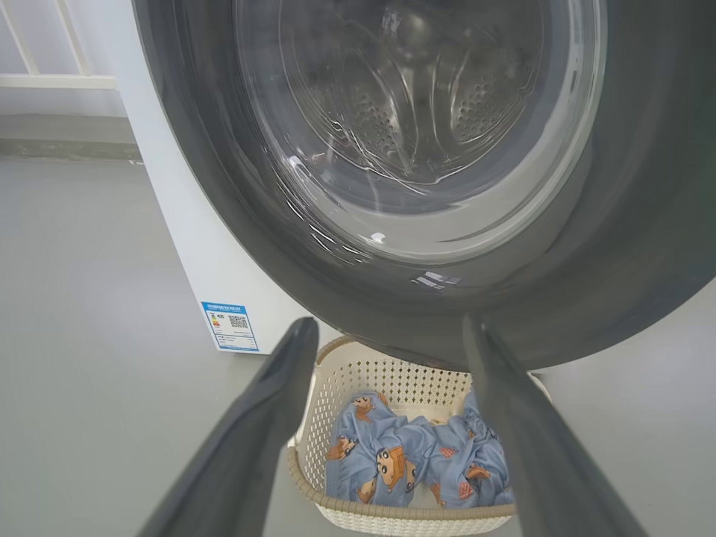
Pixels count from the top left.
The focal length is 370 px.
Q: What's the range from the camera to the blue label @ [228, 325]?
A. 0.598 metres
B. 2.755 metres
C. 1.284 metres
A: A
Q: Checking: how far is the blue label @ [228, 325] from point [617, 398]?
A. 0.453 metres
B. 0.635 metres
A: B
Q: depth from camera for the white railing @ [0, 80]
A. 0.602 metres
B. 4.318 metres
C. 1.161 metres
D. 2.239 metres
A: C
Q: Of point [495, 510] and point [99, 286], is the latter farther from the camera?
A. No
B. Yes
A: B
Q: What is the distance between point [412, 174] and the white railing @ [0, 80], measured point to point?
A. 2.277 metres
B. 1.421 metres
A: B
Q: Estimate depth: point [617, 398].
A. 0.942 metres
B. 0.344 metres
C. 0.569 metres
D. 0.208 metres
A: C
Q: What's the depth to point [48, 462]?
A. 0.312 metres
B. 0.527 metres
A: B
